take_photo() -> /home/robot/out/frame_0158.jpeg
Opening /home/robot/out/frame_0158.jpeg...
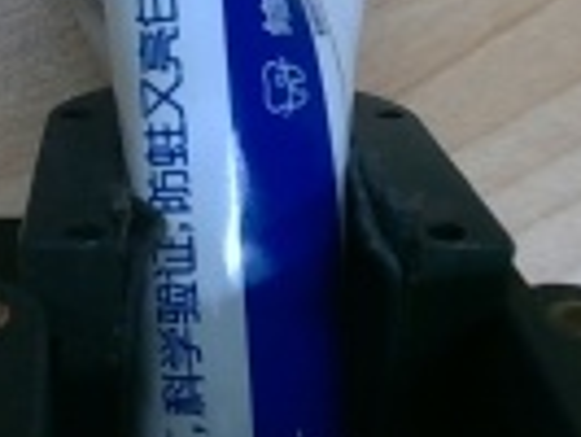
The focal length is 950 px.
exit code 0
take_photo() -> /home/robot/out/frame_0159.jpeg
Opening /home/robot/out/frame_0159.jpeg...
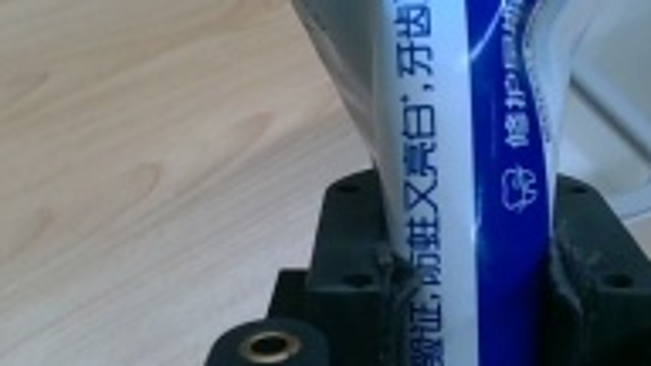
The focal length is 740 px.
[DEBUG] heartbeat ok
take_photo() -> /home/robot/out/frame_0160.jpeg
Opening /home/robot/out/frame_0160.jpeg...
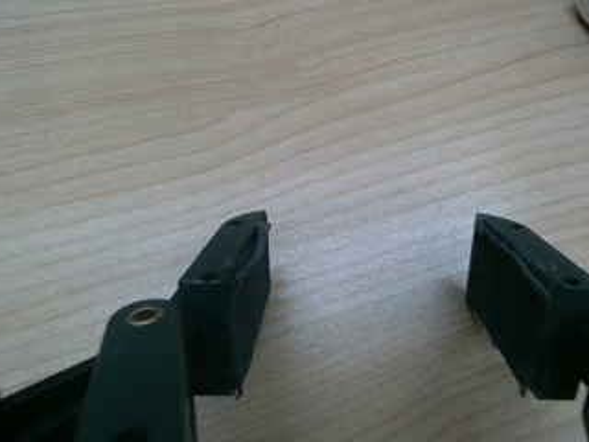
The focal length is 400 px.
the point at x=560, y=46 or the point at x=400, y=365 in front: The point at x=400, y=365.
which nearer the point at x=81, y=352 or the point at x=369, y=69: The point at x=81, y=352.
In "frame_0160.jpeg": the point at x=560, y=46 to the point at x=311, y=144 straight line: 0.113 m.
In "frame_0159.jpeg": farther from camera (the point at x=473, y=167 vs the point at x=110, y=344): The point at x=110, y=344.
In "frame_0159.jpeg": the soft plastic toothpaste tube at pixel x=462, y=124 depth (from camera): 0.078 m.
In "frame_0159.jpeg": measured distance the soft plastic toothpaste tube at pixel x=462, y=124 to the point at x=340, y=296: 0.022 m.
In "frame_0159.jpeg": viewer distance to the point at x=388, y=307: 0.076 m.
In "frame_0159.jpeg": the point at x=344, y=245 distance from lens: 0.085 m.
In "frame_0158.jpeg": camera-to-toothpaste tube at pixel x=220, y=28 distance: 0.072 m.
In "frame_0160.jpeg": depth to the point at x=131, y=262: 0.116 m.
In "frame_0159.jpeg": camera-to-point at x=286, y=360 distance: 0.070 m.
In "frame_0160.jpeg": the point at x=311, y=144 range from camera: 0.134 m.
